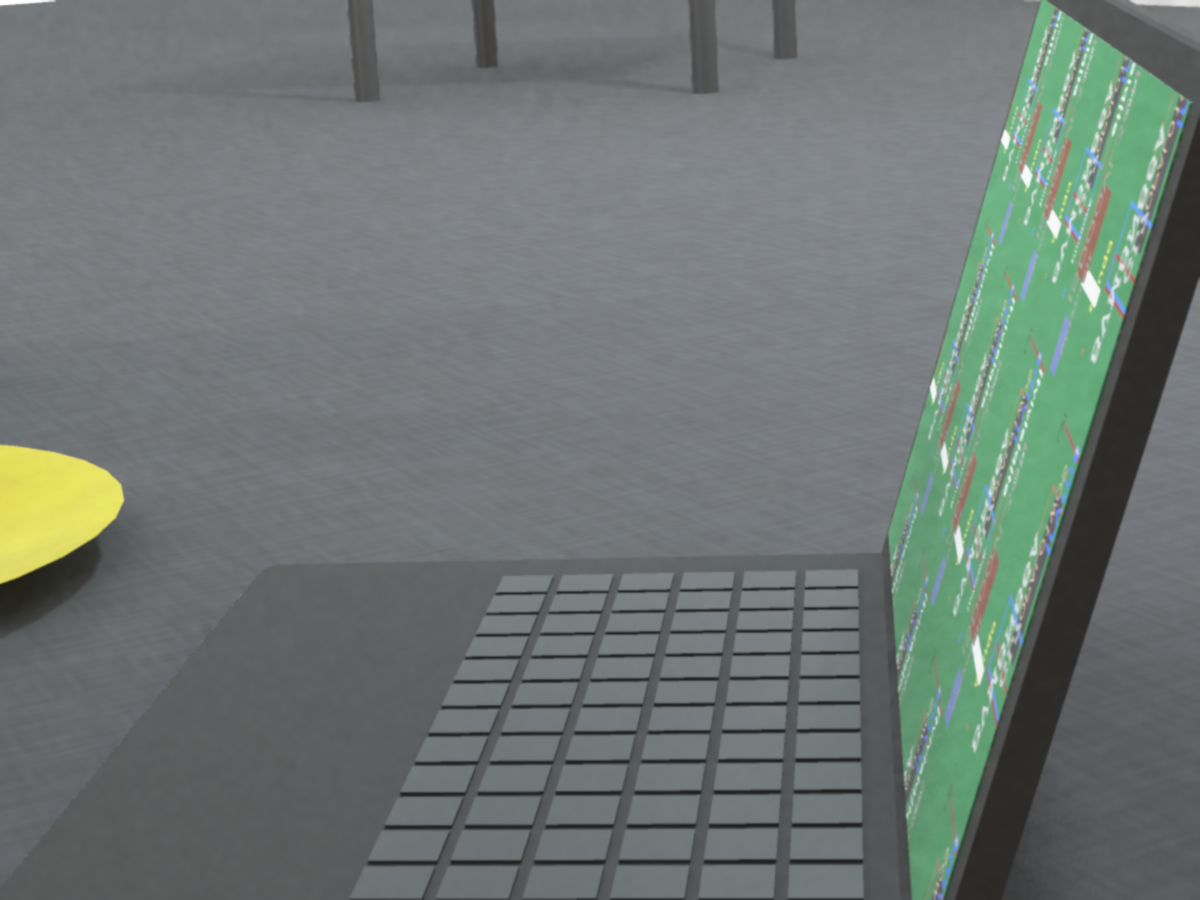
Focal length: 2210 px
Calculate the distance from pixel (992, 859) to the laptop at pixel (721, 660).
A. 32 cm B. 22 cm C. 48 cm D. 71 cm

B.

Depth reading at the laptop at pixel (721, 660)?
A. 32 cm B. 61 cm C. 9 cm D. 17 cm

B.

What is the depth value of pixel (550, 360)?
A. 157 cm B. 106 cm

B.

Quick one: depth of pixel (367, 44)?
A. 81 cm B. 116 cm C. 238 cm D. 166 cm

C.

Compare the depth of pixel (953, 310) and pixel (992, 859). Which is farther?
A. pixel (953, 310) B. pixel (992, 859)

A.

